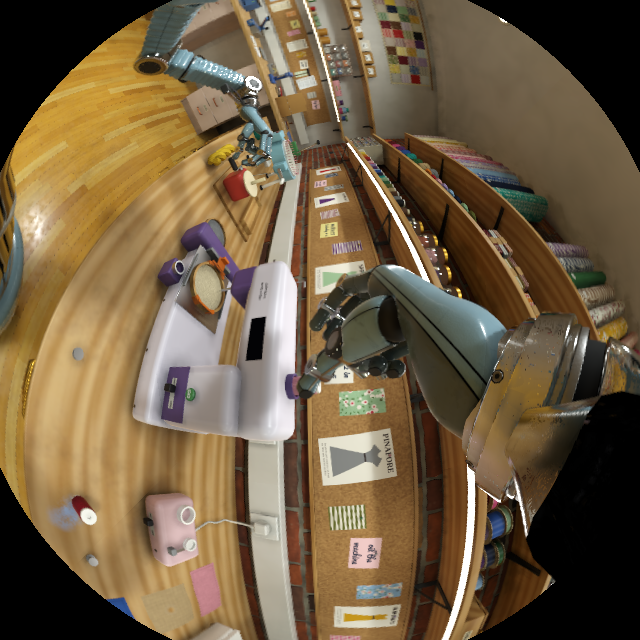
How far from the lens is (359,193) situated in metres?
1.158

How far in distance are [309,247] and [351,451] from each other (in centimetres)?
82.3

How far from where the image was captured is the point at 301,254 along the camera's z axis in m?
0.949

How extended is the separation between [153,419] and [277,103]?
245.9cm

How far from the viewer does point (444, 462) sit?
40.4cm

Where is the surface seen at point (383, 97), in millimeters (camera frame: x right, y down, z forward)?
(730, -2558, 1389)

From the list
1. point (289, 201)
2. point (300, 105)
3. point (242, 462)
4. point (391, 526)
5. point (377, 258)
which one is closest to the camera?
point (391, 526)

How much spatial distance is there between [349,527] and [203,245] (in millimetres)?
846

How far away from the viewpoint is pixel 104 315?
0.239 meters

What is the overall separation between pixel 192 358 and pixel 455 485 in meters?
0.666

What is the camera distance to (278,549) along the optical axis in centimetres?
33.6

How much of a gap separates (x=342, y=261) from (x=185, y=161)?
702mm

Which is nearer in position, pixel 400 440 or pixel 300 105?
pixel 400 440

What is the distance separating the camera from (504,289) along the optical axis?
1.479ft

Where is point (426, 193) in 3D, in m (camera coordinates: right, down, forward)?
(0.530, -0.629, 0.834)

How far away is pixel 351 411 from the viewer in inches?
21.63

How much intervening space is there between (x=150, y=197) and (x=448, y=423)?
625 millimetres

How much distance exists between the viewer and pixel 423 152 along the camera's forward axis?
116.8 cm

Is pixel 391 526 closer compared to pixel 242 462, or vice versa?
pixel 391 526

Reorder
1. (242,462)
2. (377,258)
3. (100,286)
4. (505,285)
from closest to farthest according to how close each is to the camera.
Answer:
(100,286)
(505,285)
(242,462)
(377,258)

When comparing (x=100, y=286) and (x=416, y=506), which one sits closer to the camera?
(x=100, y=286)

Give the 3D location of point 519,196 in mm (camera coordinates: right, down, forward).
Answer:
(1074, -665, 635)

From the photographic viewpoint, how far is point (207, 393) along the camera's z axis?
0.281 metres
